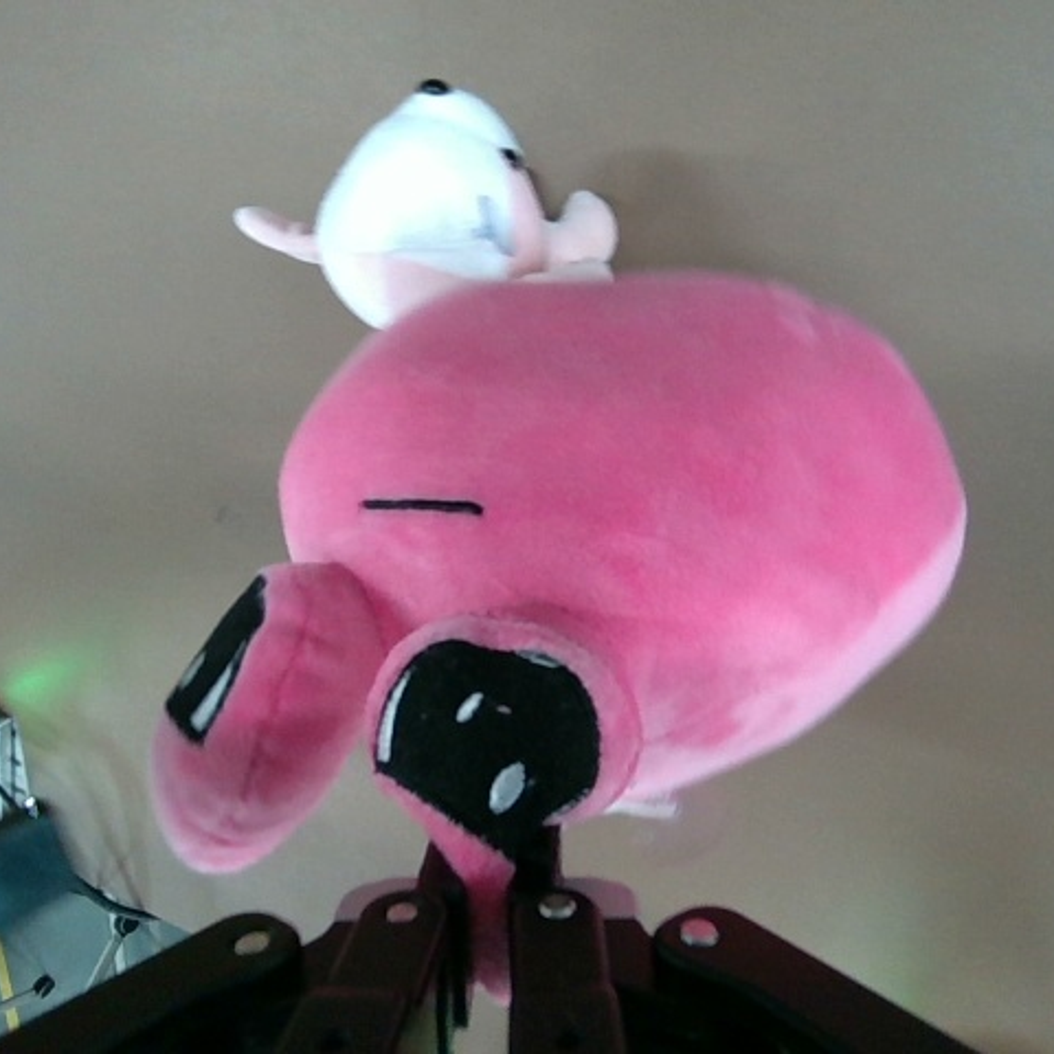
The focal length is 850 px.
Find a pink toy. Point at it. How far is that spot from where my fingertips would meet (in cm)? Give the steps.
Where the fingertips would meet: at (500, 840), depth ≈ 16.4 cm
Pink toy: at (611, 528), depth ≈ 17.0 cm
Forward = object depth - fingertip depth = 17.0 - 16.4 = 0.6 cm
Right of the fingertips ≈ 2.2 cm
Down from the fingertips ≈ -6.0 cm
Distance = √(forward² + right² + down²) = √(0.6² + 2.2² + (-6.0)²) = 6.4 cm
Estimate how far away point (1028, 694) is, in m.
0.50
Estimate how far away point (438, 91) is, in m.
0.36
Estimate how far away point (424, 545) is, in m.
0.18
